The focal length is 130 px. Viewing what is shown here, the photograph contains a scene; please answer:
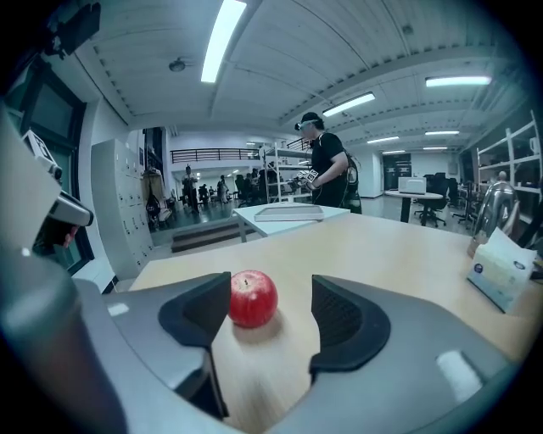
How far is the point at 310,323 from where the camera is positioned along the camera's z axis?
150 millimetres

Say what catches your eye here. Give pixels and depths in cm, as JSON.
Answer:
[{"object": "red apple", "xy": [254, 298], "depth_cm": 14.4}]

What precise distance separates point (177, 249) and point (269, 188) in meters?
2.631

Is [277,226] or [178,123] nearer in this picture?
[277,226]

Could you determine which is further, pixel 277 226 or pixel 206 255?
pixel 277 226

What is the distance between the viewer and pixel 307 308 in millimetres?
178

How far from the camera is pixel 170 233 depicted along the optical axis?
228.2 centimetres

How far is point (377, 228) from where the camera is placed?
16.85 inches

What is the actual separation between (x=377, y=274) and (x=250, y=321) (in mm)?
262

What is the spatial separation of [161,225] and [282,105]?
4.093 m

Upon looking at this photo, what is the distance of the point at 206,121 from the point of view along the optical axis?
8.072ft

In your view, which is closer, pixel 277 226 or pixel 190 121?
pixel 277 226

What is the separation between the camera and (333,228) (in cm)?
49.9

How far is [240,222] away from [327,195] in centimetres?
84.7

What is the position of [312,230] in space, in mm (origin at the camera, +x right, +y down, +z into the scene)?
(163, 67, 510)

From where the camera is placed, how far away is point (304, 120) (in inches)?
42.49

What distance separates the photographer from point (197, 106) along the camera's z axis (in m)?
2.046

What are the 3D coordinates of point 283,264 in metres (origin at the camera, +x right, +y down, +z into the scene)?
(0.027, 0.127, 0.307)
